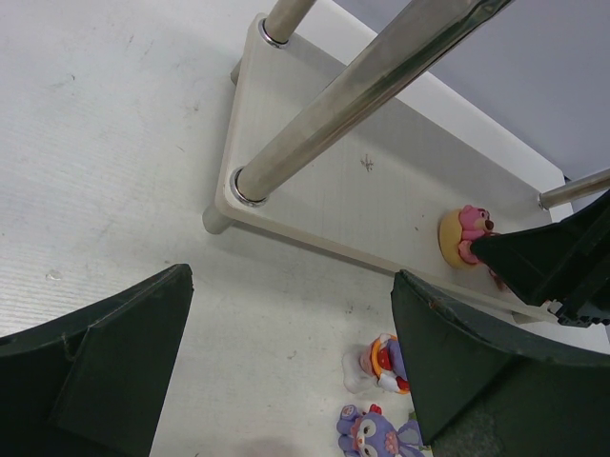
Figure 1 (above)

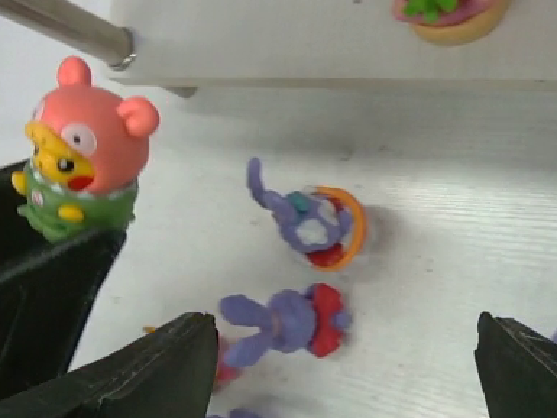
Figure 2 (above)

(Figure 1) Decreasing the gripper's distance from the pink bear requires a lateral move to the right.
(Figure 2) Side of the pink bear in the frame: left.
